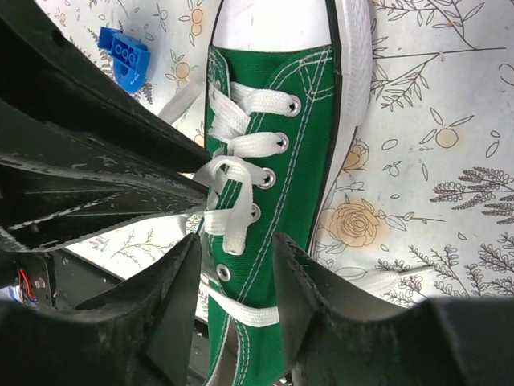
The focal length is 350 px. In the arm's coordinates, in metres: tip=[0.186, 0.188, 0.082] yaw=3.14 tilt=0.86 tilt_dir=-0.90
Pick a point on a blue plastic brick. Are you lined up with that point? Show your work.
Blue plastic brick: at (128, 52)
Spot straight below the gripper: (257, 228)
Gap right in the picture ≈ -0.134 m
Gap up in the picture ≈ 0.095 m
Picture right, in the arm's axes = (cos(yaw), sin(yaw)) = (cos(3.14), sin(3.14)) = (-1.000, 0.002)
Picture up, in the arm's axes = (-sin(yaw), cos(yaw)) = (-0.002, -1.000)
Move = gap right * picture right + gap up * picture up = -0.134 * (-1.000, 0.002) + 0.095 * (-0.002, -1.000) = (0.134, -0.095) m
Target = tip + move = (0.186, 0.188) + (0.134, -0.095) = (0.320, 0.093) m
Distance to move = sqrt(0.134^2 + (-0.095)^2) = 0.164 m
Lined up (within 0.02 m)? 0.164 >= 0.02, so no
